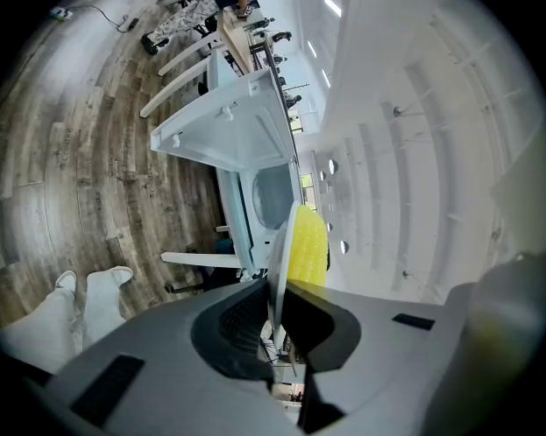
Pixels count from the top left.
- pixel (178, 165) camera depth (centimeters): 98.0
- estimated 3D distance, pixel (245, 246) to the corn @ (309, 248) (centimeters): 47.0
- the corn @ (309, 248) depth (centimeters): 11.1
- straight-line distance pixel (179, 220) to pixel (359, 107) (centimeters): 493.1
